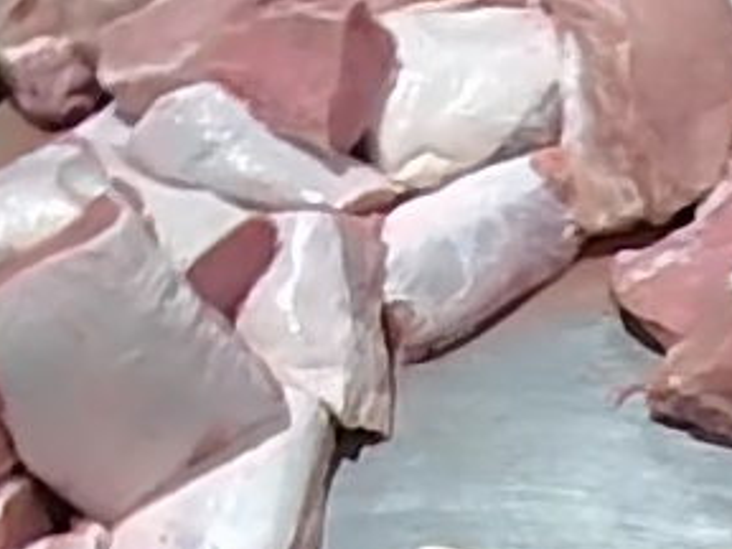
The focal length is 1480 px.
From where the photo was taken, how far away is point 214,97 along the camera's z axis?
3.031ft

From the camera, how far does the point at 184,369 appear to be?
0.75 m

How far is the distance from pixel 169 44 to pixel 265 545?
1.412 feet

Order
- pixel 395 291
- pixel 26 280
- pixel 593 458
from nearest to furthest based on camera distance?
pixel 26 280, pixel 593 458, pixel 395 291

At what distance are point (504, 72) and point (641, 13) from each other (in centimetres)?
9.6

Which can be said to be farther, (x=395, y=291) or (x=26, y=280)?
(x=395, y=291)

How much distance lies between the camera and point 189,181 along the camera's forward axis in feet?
3.02

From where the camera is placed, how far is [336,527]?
795mm

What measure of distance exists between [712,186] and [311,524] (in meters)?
0.36

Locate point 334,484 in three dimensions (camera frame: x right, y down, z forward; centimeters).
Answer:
(-1.7, 11.6, 82.5)

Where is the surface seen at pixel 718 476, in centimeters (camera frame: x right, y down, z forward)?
(18.9, 10.8, 78.0)

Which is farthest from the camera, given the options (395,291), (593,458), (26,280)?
(395,291)

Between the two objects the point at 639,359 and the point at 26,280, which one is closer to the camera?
the point at 26,280

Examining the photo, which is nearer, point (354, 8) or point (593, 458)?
point (593, 458)

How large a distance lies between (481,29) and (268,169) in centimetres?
18.2

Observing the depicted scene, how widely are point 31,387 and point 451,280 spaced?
26.9 cm

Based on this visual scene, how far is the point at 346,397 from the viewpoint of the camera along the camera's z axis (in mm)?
834

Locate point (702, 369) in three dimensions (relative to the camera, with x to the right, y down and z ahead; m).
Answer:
(0.179, 0.051, 0.778)

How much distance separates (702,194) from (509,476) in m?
0.25

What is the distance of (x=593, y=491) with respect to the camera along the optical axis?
0.78m

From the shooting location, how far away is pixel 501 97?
949 mm

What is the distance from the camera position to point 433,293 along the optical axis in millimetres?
896

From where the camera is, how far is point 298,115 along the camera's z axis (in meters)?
0.90
